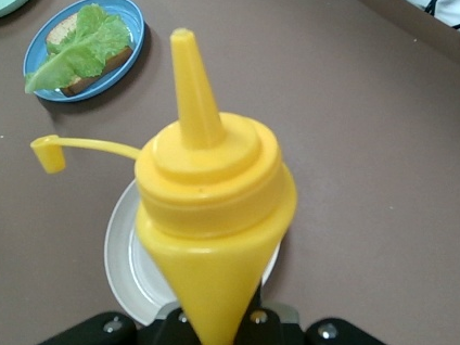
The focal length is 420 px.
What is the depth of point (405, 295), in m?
0.389
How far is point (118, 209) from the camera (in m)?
0.474
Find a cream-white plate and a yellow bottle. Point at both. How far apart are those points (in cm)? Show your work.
Cream-white plate: at (141, 290), depth ≈ 44.0 cm
Yellow bottle: at (216, 187), depth ≈ 9.8 cm
Offset in the image plane ≈ 19.3 cm
Depth offset = 44.0 - 9.8 = 34.2 cm
Distance = √(offset in the image plane² + depth offset²) = √(19.3² + 34.2²) = 39.3 cm
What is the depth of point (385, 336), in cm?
37.7
